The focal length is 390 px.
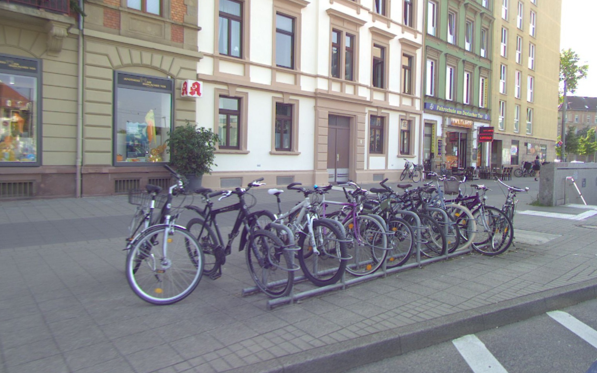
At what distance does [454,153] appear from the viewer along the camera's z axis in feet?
86.1

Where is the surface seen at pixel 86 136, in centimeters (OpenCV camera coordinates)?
(-599, -138, 1094)

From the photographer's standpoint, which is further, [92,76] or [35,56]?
[92,76]

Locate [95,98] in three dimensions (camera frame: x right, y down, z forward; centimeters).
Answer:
(-577, -240, 1095)

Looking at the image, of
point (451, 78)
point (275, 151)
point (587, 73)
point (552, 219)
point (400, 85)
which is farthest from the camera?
point (587, 73)

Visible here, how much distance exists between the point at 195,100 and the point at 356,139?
830 cm

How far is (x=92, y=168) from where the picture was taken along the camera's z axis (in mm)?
11007

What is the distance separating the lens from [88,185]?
36.4 feet

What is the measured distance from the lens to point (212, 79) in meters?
13.4

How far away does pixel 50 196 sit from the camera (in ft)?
34.6

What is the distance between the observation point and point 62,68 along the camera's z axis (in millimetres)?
10457

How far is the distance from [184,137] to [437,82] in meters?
17.0

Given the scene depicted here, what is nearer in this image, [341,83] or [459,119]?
[341,83]

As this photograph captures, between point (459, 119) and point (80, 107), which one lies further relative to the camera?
point (459, 119)

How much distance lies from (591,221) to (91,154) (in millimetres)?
12930

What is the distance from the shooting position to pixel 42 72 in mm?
10168

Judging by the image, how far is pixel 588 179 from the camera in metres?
14.3

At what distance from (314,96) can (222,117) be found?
4289 millimetres

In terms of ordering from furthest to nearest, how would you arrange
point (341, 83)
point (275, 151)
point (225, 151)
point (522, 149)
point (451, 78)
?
point (522, 149)
point (451, 78)
point (341, 83)
point (275, 151)
point (225, 151)

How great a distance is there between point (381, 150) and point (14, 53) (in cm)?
1576

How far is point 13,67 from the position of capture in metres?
9.77

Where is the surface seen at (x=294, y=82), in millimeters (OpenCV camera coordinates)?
(-175, -4116, 15929)

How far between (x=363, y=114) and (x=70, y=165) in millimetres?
12658
